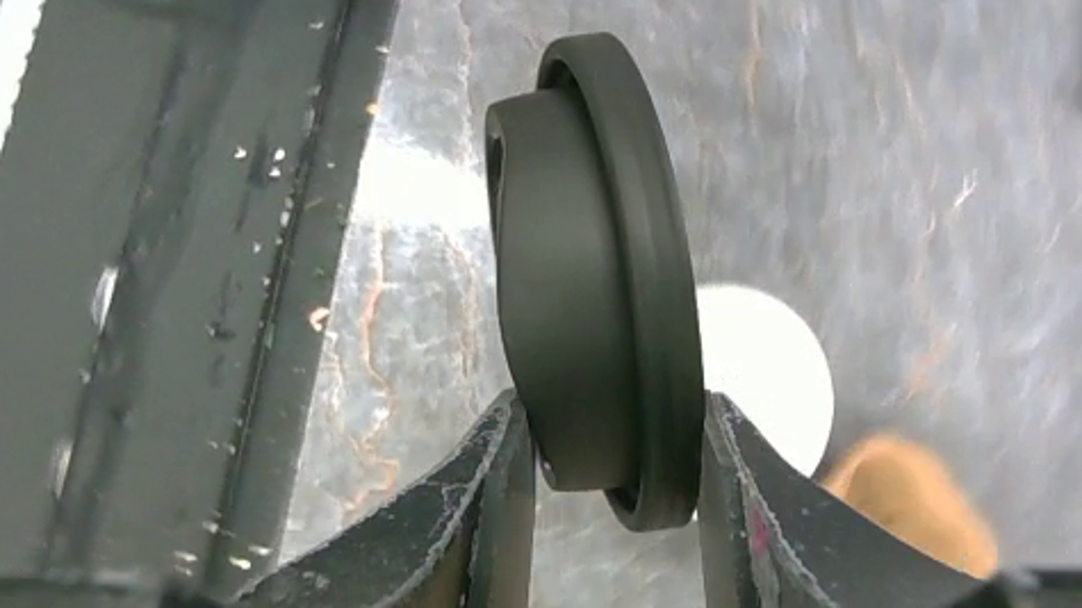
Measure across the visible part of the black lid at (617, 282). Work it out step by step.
Real size ~ 2.7 cm
Endpoints: (498, 298), (690, 273)
Size in pixels = sqrt((690 - 498)**2 + (298 - 273)**2) = 194 px
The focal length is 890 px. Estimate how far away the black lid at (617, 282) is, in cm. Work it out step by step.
Distance from the camera = focal length * real size / size in pixels = 890 * 2.7 / 194 = 12.4 cm
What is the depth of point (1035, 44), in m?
0.523
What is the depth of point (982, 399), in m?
0.482
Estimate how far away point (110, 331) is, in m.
0.364
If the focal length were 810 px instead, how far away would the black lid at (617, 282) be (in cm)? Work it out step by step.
Distance from the camera = focal length * real size / size in pixels = 810 * 2.7 / 194 = 11.3 cm
